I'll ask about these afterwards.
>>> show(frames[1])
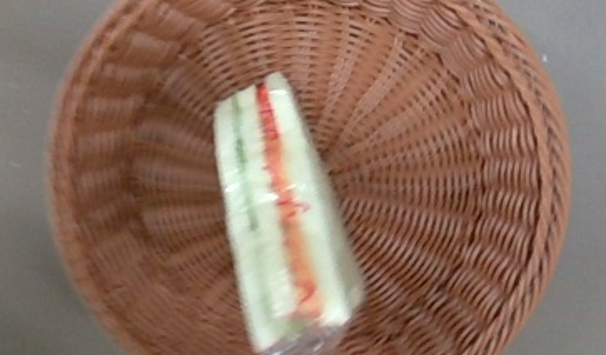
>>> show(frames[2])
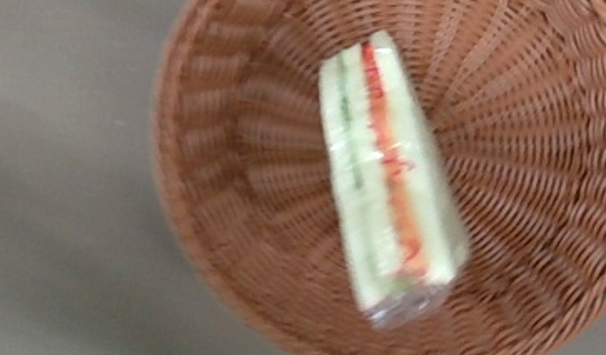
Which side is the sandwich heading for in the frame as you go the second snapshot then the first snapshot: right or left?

left

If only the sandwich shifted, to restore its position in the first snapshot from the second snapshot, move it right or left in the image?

left

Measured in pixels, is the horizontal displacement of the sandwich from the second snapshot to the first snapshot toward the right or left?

left

